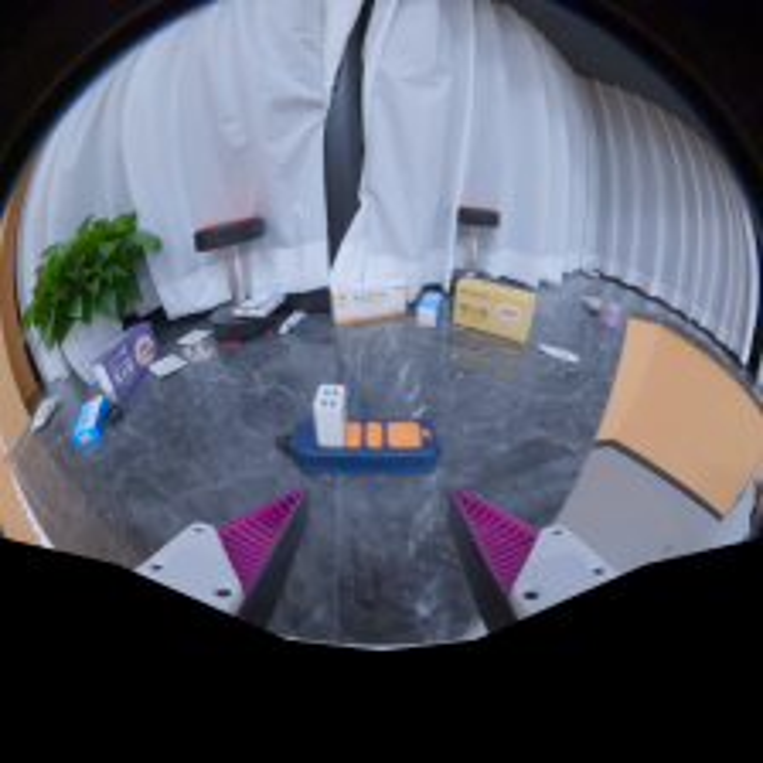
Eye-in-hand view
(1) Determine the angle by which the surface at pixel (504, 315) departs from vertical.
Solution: 2 degrees
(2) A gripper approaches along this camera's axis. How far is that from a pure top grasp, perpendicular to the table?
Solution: 55 degrees
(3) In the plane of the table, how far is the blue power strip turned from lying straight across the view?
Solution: 1 degree
